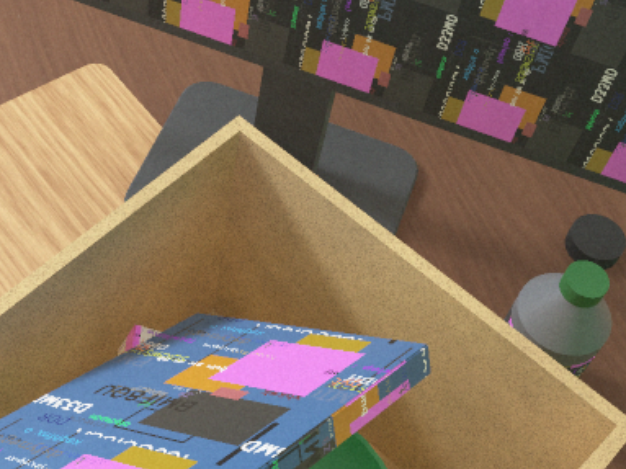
Q1. Are the camera and the book @ (149, 453) separated by more than 39 centimeters?
A) Yes B) No
A1. A

Q2. At what distance from the camera does the point at (389, 357) appear?
A) 59.6 centimeters B) 5.9 centimeters C) 27.5 centimeters D) 12.7 centimeters
A2. A

Q3. Estimate depth: the point at (362, 188).
A) 44.2 centimeters B) 9.5 centimeters C) 20.5 centimeters D) 95.2 centimeters
A3. D

Q4. is the camera less than 70 centimeters away from the cap @ (595, 241)
A) No B) Yes
A4. A

Q5. I want to know how far the point at (559, 182) is from the camera.
A) 100.3 centimeters B) 173.5 centimeters
A5. A

Q6. Work out whether the point at (211, 87) or the point at (224, 12) is the more distant one.
A) the point at (211, 87) B) the point at (224, 12)
A6. A

Q7. How far into the scene is the point at (147, 20), counting from the camera?
A) 55.4 centimeters B) 125.9 centimeters C) 83.6 centimeters D) 36.8 centimeters
A7. C

Q8. How far does the camera sit from the point at (597, 89)?
A) 74.9 centimeters B) 46.4 centimeters
A8. A

